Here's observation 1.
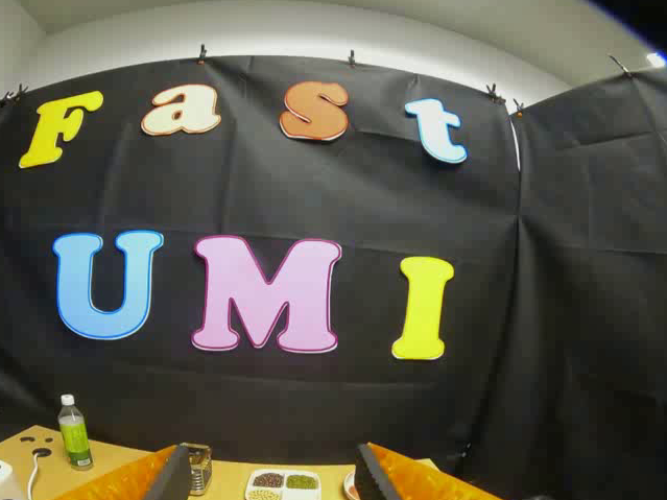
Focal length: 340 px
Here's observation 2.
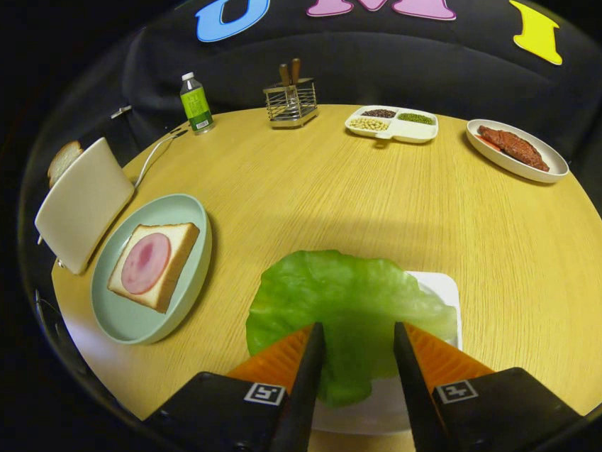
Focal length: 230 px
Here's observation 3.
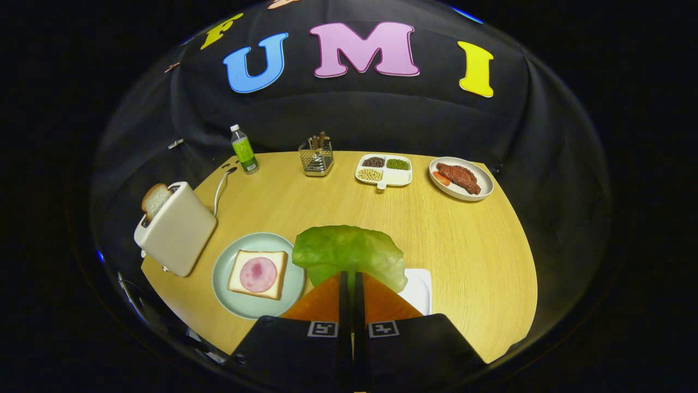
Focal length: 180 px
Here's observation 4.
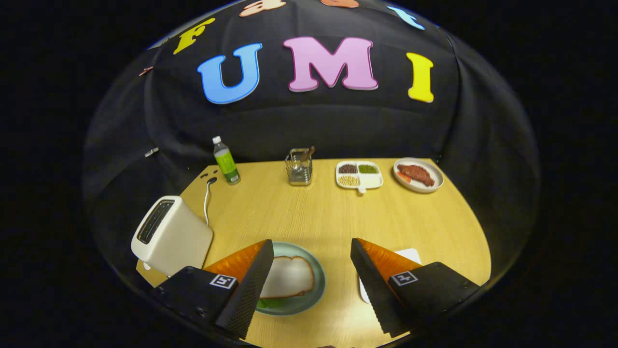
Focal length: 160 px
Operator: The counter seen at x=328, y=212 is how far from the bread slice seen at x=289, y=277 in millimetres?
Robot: 220
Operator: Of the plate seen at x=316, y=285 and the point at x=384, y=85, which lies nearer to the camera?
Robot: plate seen at x=316, y=285
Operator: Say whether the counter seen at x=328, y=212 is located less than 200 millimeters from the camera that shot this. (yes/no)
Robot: no
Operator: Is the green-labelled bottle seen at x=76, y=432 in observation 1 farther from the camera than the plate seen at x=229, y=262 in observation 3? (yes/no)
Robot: yes
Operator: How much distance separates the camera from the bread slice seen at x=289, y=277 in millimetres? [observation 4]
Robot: 246
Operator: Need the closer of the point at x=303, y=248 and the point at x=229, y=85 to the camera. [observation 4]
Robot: point at x=303, y=248
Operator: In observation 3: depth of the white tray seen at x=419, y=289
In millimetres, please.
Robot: 239
